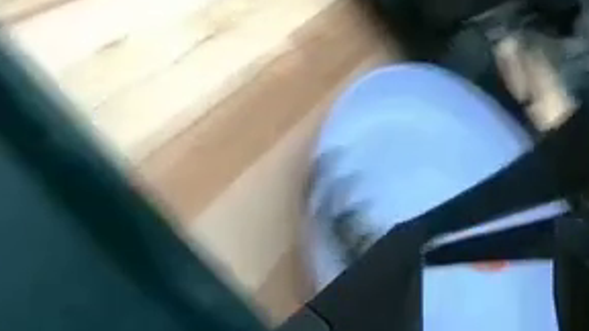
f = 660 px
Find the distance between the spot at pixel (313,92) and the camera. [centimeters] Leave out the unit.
40.4
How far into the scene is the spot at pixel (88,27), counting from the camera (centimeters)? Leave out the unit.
32.5
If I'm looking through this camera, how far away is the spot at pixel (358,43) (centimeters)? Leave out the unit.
45.0
